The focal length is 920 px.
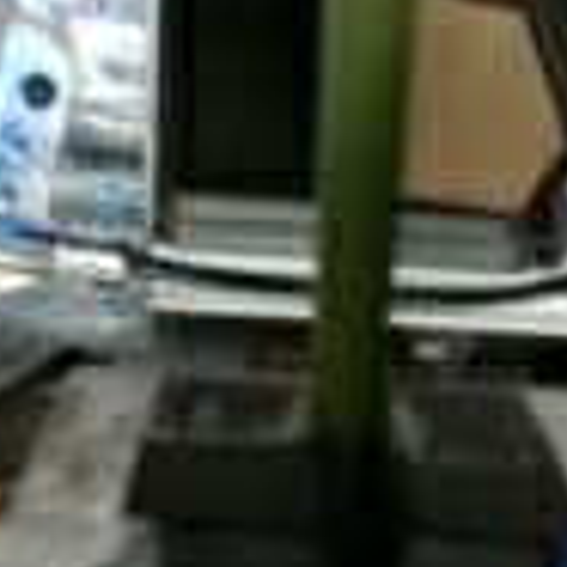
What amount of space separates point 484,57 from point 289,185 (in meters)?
0.62

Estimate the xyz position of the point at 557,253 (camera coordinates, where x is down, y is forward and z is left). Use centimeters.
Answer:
(-1.7, 53.4, -15.9)

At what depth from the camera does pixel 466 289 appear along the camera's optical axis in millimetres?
475

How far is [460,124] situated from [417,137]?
53 millimetres

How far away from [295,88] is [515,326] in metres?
1.07

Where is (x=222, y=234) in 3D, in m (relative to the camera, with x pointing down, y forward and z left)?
(-0.028, 0.540, 0.036)

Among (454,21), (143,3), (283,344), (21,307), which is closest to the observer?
(143,3)

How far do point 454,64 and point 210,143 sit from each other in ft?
2.08

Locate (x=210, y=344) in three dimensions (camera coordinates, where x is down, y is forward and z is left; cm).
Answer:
(11.1, 166.9, 13.3)

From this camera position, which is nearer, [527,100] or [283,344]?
[527,100]

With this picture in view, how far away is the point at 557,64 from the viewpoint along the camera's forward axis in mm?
743

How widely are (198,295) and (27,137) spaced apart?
16.7 cm

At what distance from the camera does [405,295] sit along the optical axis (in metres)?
0.46

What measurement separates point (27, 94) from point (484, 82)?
80.5 centimetres

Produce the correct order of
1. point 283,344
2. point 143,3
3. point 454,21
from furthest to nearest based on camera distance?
point 283,344, point 454,21, point 143,3

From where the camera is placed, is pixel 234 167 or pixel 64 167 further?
pixel 234 167

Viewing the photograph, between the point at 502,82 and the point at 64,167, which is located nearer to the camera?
the point at 64,167

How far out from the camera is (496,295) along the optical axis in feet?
1.58

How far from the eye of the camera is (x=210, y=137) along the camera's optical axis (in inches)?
64.07

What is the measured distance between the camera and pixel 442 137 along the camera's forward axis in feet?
3.75

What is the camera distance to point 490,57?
1.08 metres

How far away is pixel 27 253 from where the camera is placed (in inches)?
15.52

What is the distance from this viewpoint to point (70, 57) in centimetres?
39.3
